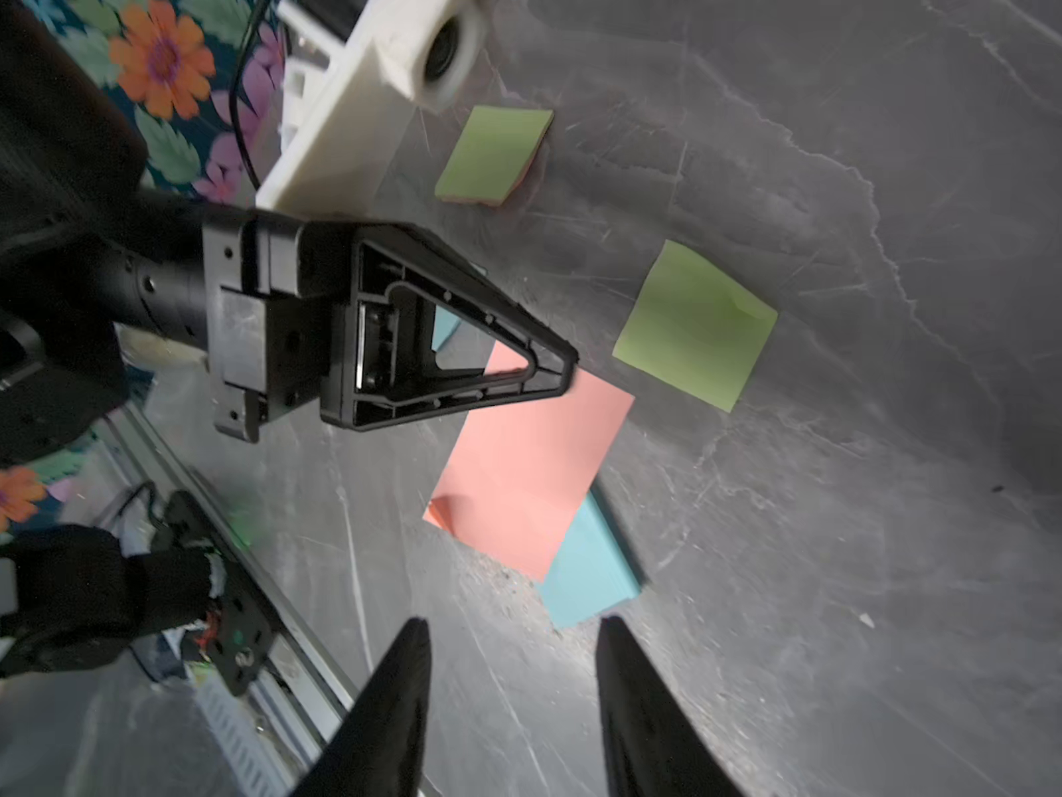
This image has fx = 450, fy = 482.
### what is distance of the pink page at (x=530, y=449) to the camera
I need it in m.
0.163 m.

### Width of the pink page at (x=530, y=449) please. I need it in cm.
Looks like 5.0 cm.

